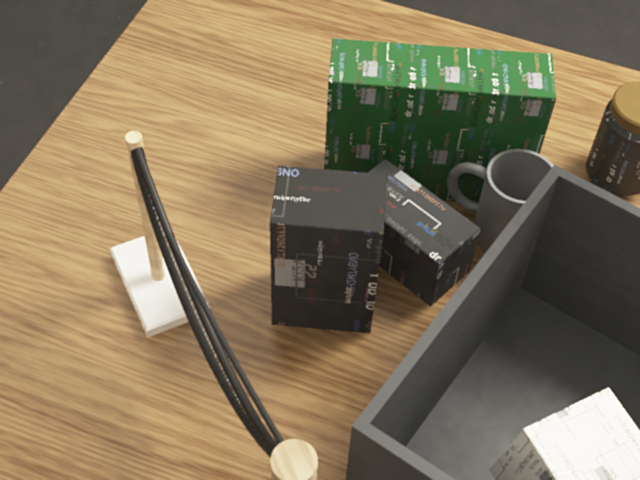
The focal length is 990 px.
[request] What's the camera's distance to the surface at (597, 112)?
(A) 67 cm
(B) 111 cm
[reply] B
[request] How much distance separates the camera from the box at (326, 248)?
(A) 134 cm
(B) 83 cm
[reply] B
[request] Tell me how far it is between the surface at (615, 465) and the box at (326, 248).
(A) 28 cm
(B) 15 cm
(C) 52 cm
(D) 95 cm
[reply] A
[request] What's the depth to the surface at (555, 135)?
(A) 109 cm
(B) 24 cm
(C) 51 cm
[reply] A
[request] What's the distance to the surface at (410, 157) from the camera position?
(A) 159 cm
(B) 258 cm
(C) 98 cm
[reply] C
